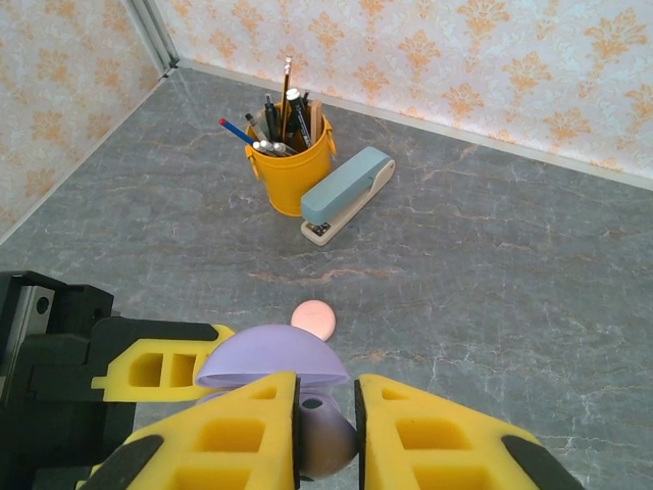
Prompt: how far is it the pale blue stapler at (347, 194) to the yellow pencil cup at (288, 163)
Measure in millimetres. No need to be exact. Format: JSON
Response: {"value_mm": 84}

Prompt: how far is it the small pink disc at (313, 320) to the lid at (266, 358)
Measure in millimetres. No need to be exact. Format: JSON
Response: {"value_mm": 340}

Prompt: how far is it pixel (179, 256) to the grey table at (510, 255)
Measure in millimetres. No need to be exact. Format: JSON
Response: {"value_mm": 419}

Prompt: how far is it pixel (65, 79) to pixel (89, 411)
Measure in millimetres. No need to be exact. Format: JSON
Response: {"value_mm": 687}

